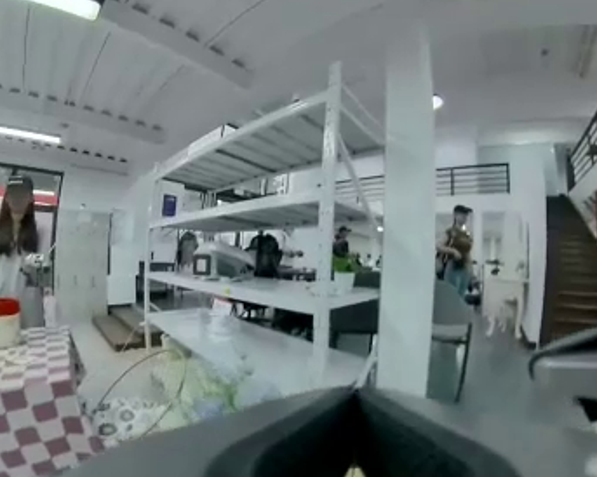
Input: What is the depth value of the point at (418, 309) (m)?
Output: about 1.170 m
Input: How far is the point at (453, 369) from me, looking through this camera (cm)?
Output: about 181.0 cm
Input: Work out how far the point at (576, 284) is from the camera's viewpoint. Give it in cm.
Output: about 239.0 cm
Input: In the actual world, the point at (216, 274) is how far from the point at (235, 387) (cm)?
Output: about 145.4 cm
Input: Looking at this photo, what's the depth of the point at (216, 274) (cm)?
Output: about 169.5 cm
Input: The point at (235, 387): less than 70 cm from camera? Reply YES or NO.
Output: YES
